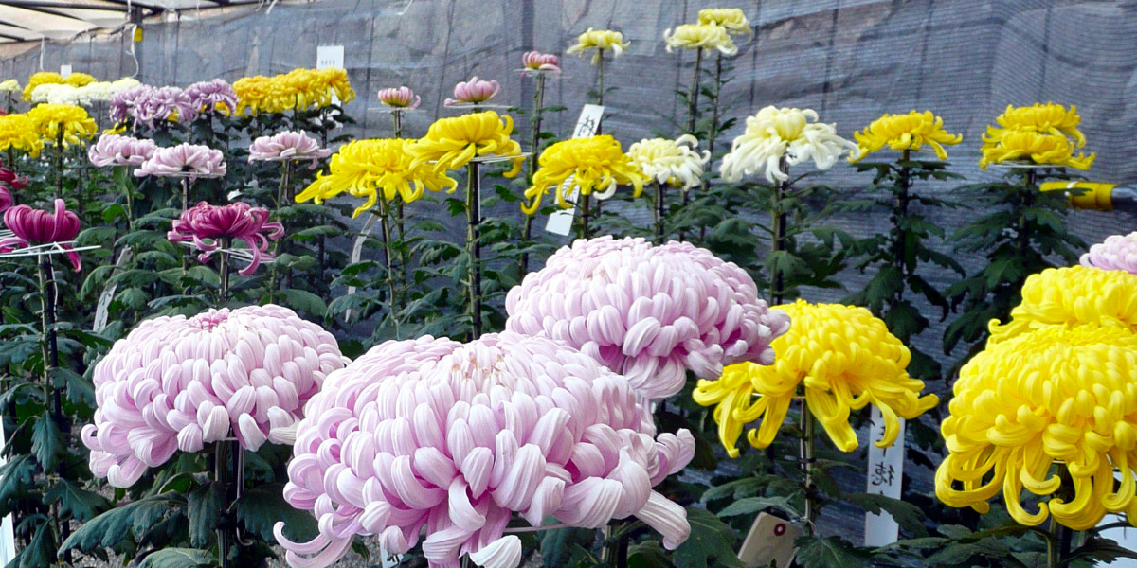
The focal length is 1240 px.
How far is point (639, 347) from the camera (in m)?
1.282
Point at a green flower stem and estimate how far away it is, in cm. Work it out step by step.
Pixel: (473, 245)
Edges: (473, 161), (476, 339)
Apparent size = √((476 − 473)² + (339 − 161)²) = 178 px
Actual size ≈ 29.0 cm
Depth = focal length × actual size ÷ apparent size = 1240 × 29.0 ÷ 178 = 202.0 cm
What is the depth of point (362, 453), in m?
1.026
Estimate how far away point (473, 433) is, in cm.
102.2
